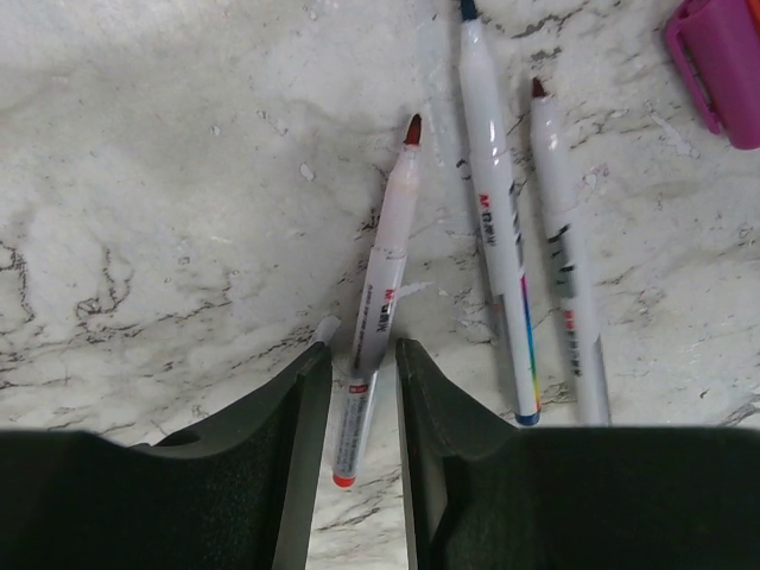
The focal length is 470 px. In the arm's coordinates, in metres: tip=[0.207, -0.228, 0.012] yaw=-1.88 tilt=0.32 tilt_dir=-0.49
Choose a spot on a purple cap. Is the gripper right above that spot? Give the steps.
Purple cap: at (708, 30)
Where the gripper would land: (361, 349)
Error right in the picture ~ 0.076 m
Error up in the picture ~ 0.089 m
Picture right, in the arm's axes = (cos(yaw), sin(yaw)) = (cos(-1.88), sin(-1.88)) = (-0.304, -0.953)
Picture up, in the arm's axes = (-sin(yaw), cos(yaw)) = (0.953, -0.304)
Move = error right * picture right + error up * picture up = 0.076 * (-0.304, -0.953) + 0.089 * (0.953, -0.304) = (0.062, -0.099) m
Goal = tip + move = (0.207, -0.228) + (0.062, -0.099) = (0.269, -0.327) m
Distance to move = sqrt(0.062**2 + (-0.099)**2) = 0.117 m
Lined up (within 0.02 m)? 0.117 >= 0.02, so no
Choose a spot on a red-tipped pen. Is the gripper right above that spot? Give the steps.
Red-tipped pen: at (416, 127)
Where the gripper would land: (361, 349)
Error right in the picture ~ 0.015 m
Error up in the picture ~ 0.069 m
Picture right, in the arm's axes = (cos(yaw), sin(yaw)) = (cos(-1.88), sin(-1.88)) = (-0.304, -0.953)
Picture up, in the arm's axes = (-sin(yaw), cos(yaw)) = (0.953, -0.304)
Move = error right * picture right + error up * picture up = 0.015 * (-0.304, -0.953) + 0.069 * (0.953, -0.304) = (0.061, -0.035) m
Goal = tip + move = (0.207, -0.228) + (0.061, -0.035) = (0.268, -0.263) m
Distance to move = sqrt(0.061**2 + (-0.035)**2) = 0.070 m
Lined up (within 0.02 m)? 0.070 >= 0.02, so no
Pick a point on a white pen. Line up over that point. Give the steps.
White pen: at (558, 181)
Where the gripper would land: (361, 349)
Error right in the picture ~ 0.054 m
Error up in the picture ~ 0.054 m
Picture right, in the arm's axes = (cos(yaw), sin(yaw)) = (cos(-1.88), sin(-1.88)) = (-0.304, -0.953)
Picture up, in the arm's axes = (-sin(yaw), cos(yaw)) = (0.953, -0.304)
Move = error right * picture right + error up * picture up = 0.054 * (-0.304, -0.953) + 0.054 * (0.953, -0.304) = (0.035, -0.068) m
Goal = tip + move = (0.207, -0.228) + (0.035, -0.068) = (0.242, -0.296) m
Distance to move = sqrt(0.035**2 + (-0.068)**2) = 0.076 m
Already lined up (within 0.02 m)? 0.076 >= 0.02, so no
